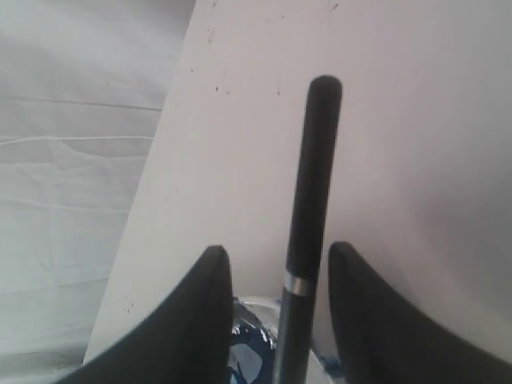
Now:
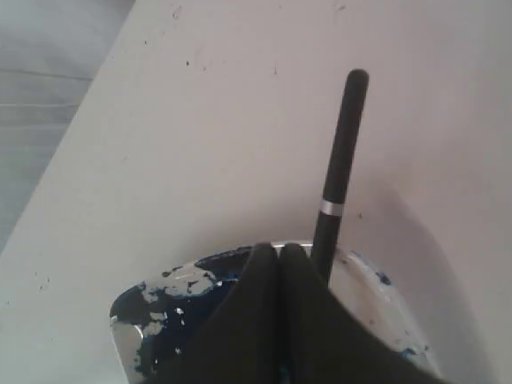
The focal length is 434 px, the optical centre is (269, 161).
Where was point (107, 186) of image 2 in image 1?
[165, 215]
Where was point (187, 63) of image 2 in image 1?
[216, 88]
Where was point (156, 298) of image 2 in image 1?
hidden
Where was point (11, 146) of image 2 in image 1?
[122, 174]
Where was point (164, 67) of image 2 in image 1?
[201, 94]
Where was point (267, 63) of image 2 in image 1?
[272, 80]
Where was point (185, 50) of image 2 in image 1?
[215, 75]
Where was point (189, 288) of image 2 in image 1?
hidden
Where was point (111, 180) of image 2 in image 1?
[168, 210]
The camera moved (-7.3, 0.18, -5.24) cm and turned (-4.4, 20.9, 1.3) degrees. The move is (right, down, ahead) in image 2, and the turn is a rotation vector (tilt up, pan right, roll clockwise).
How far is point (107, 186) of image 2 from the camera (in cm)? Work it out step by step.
Match in image 1: (165, 215)
Lens distortion: small
Corrected for the turn = (165, 215) rotated by (4.4, -20.9, -1.3) degrees = (-25, 192)
Shift in x = -25 - 107 = -132 px
Pixels from centre = -25 - 269 = -294 px
Depth = (focal length · move right - pixels from centre · move ahead) / shift = (434 · (-7.3) - (-294) · (-5.24)) / (-132) = (-3168.2 - 1540.56) / (-132) = -4708.76 / (-132) = 35.7 cm
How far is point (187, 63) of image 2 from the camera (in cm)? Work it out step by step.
Match in image 1: (216, 88)
Lens distortion: small
Corrected for the turn = (216, 88) rotated by (4.4, -20.9, -1.3) degrees = (34, 45)
Shift in x = 34 - 187 = -153 px
Pixels from centre = 34 - 269 = -235 px
Depth = (focal length · move right - pixels from centre · move ahead) / shift = (434 · (-7.3) - (-235) · (-5.24)) / (-153) = (-3168.2 - 1231.4) / (-153) = -4399.6 / (-153) = 28.8 cm
